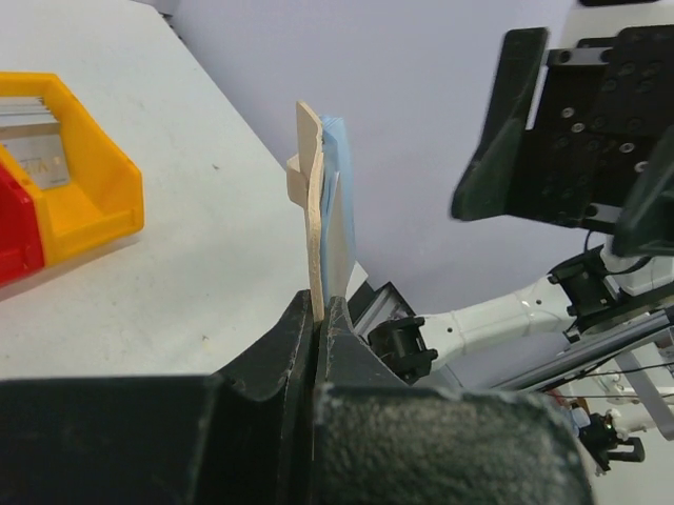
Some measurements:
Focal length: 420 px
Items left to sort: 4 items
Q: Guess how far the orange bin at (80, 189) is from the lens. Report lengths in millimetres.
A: Estimated at 468 mm.
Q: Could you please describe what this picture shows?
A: A dark gripper holds a thin beige and light blue item above a white table, with yellow and red bins on the left and robot arm parts on the right.
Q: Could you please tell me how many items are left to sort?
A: 4 items
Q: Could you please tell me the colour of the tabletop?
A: White
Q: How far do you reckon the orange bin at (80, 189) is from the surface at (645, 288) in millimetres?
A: Approximately 667 mm.
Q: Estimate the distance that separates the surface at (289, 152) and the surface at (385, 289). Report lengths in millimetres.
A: About 350 mm, straight-line.
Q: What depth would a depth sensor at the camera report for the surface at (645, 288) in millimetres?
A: Its depth is about 484 mm.
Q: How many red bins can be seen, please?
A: There is one red bin.
